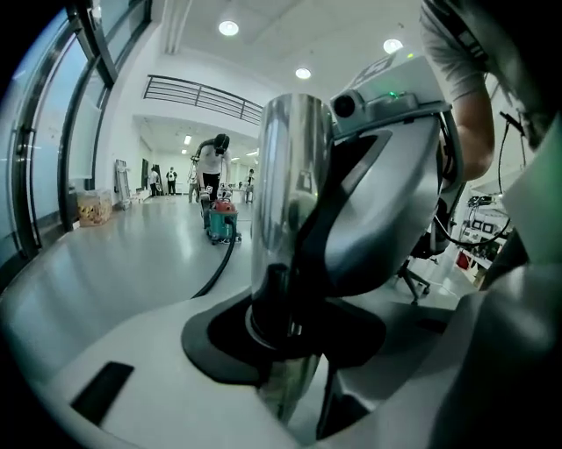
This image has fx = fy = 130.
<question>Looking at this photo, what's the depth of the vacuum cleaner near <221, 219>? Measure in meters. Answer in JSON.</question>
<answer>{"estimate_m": 1.35}</answer>
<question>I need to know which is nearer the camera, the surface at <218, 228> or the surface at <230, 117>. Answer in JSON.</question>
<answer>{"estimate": "surface at <218, 228>"}</answer>
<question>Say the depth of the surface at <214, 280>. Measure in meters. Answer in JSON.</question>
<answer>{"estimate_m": 0.80}</answer>
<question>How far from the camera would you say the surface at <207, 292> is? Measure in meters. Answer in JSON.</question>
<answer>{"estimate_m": 0.70}</answer>
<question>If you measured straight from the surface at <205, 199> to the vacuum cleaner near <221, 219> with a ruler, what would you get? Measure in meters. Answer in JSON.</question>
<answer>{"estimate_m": 0.48}</answer>
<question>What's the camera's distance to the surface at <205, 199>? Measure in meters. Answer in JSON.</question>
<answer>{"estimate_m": 1.55}</answer>
